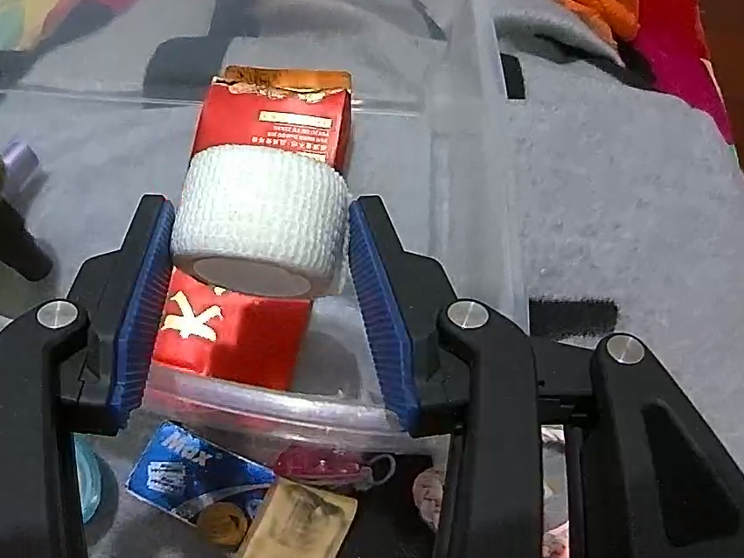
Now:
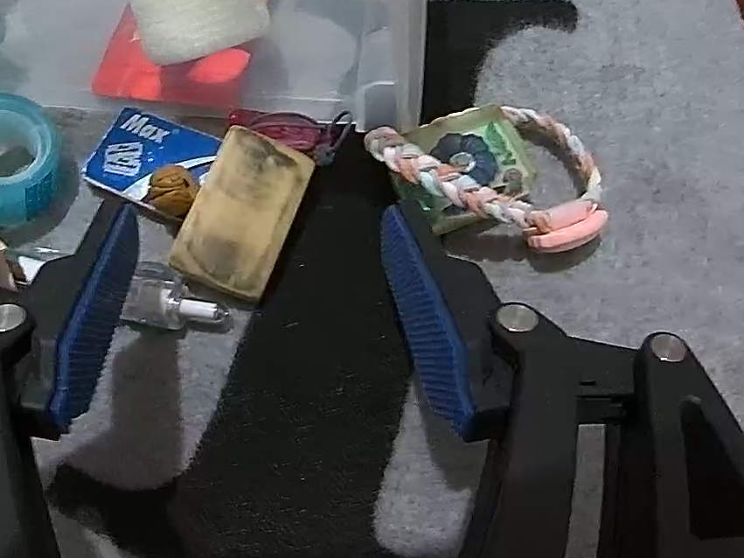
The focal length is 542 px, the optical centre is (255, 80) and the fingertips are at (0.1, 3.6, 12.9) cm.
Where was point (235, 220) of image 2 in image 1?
out of view
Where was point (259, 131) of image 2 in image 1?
[307, 472]
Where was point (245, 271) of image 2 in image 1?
out of view
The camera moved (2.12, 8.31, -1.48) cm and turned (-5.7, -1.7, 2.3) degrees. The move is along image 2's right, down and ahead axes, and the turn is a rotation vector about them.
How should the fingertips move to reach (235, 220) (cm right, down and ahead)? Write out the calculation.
Match in image 1: out of view, so can't triangulate
Depth by eye: about 12.8 cm
Right of the camera = (x - centre x) * depth / focal length = (235 - 255) * 12.8 / 542 = -0.5 cm
Down from the camera = (y - centre y) * depth / focal length = (220 - 80) * 12.8 / 542 = 3.3 cm
Offset = (right, down, depth) - fingertips = (-0.5, 3.3, 12.8) - (0.1, 3.6, 12.9) = (-0.6, -0.3, -0.1) cm
Between the fingers? yes
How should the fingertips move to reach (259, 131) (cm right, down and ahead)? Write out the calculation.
Match in image 1: (307, 472)
Lens distortion: too large to triangulate
Depth by eye: about 14.9 cm
Right of the camera = (x - centre x) * depth / focal length = (259 - 255) * 14.9 / 542 = 0.1 cm
Down from the camera = (y - centre y) * depth / focal length = (131 - 80) * 14.9 / 542 = 1.4 cm
Offset = (right, down, depth) - fingertips = (0.1, 1.4, 14.9) - (0.1, 3.6, 12.9) = (0.0, -2.2, 2.0) cm
Between the fingers? no
